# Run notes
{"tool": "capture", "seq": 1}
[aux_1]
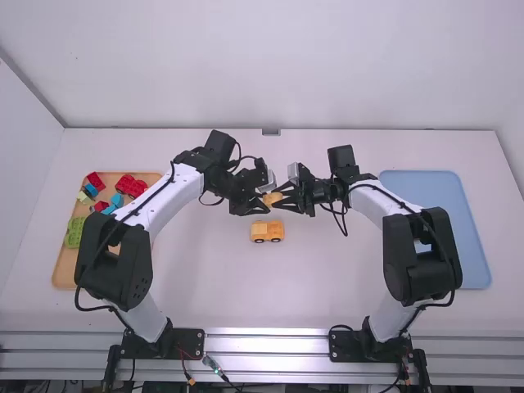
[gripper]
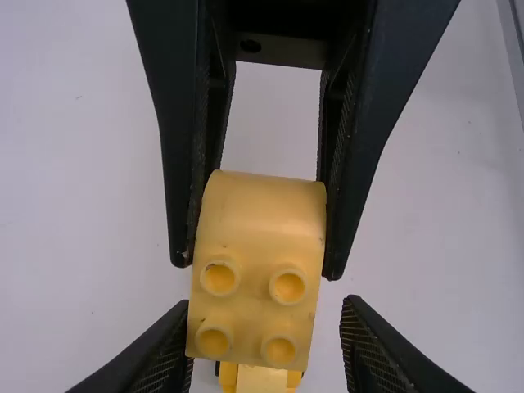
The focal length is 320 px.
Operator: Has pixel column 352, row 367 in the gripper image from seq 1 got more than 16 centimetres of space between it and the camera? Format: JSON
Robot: {"answer": false}
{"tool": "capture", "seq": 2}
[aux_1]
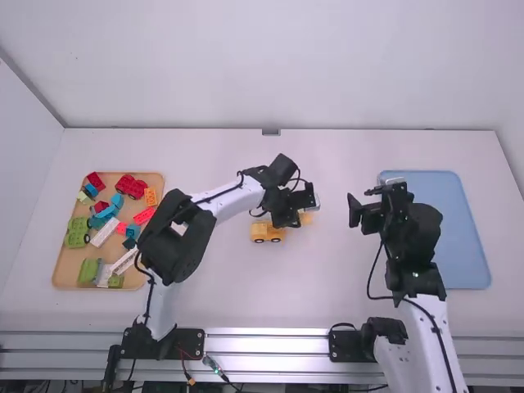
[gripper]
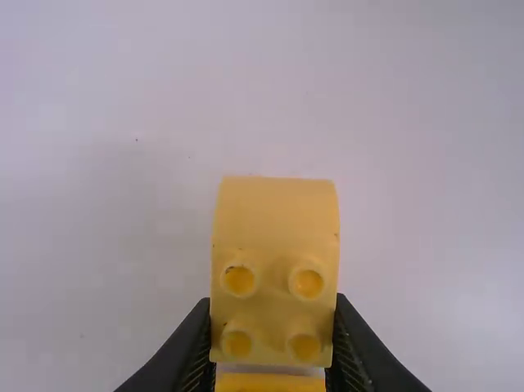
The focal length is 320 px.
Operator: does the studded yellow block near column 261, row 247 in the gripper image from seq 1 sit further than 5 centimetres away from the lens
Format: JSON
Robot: {"answer": true}
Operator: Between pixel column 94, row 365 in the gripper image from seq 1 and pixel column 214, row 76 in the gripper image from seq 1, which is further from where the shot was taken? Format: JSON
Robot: {"answer": "pixel column 94, row 365 in the gripper image from seq 1"}
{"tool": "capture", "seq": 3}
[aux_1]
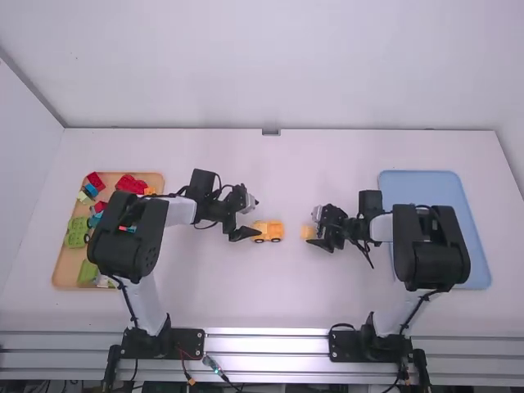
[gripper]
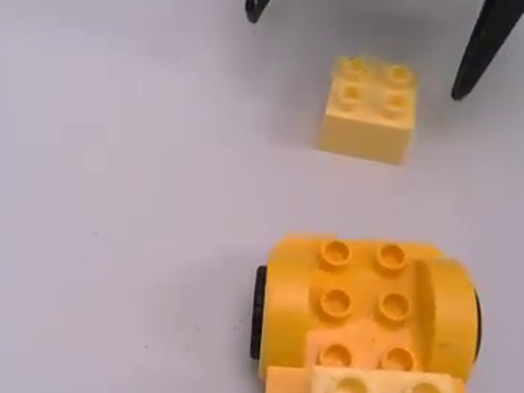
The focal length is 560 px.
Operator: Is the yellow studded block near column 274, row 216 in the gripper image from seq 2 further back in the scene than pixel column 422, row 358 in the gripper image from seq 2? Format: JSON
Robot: {"answer": false}
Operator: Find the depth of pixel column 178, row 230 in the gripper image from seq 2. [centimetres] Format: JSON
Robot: {"answer_cm": 14.8}
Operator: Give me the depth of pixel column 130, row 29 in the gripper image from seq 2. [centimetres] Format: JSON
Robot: {"answer_cm": 15.2}
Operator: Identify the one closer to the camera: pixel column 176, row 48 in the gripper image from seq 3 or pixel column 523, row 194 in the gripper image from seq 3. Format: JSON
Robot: {"answer": "pixel column 523, row 194 in the gripper image from seq 3"}
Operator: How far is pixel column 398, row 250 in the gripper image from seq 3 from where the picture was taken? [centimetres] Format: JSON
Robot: {"answer_cm": 16.4}
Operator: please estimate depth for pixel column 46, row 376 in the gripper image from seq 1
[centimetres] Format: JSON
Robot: {"answer_cm": 21.9}
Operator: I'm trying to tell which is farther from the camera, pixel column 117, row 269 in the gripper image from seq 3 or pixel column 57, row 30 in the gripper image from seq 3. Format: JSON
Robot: {"answer": "pixel column 57, row 30 in the gripper image from seq 3"}
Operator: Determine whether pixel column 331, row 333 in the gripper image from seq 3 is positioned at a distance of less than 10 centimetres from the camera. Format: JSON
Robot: {"answer": false}
